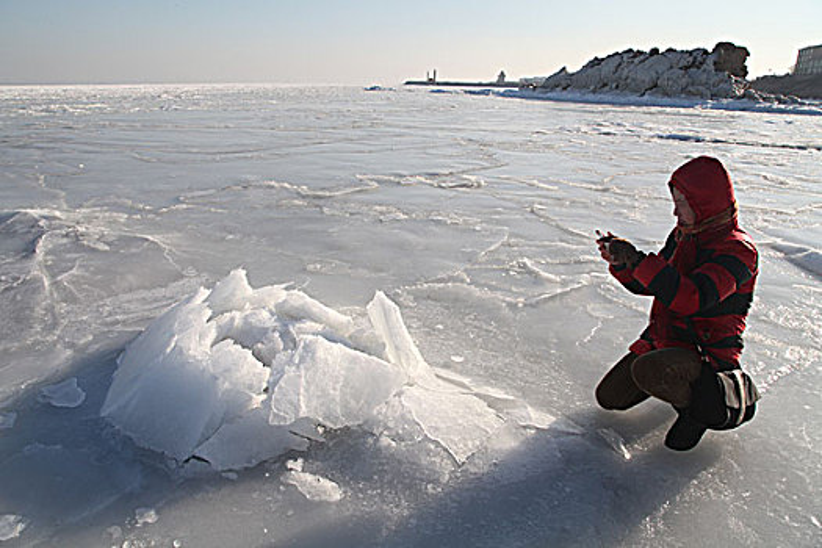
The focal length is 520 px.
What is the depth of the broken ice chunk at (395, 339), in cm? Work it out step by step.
Edge pixels: (376, 291), (420, 377)
Actual size: about 34.2 cm
Size in pixels = sqrt((420 - 376)^2 + (377 - 291)^2) = 97 px
Depth = focal length * actual size / size in pixels = 520 * 34.2 / 97 = 183.3 cm
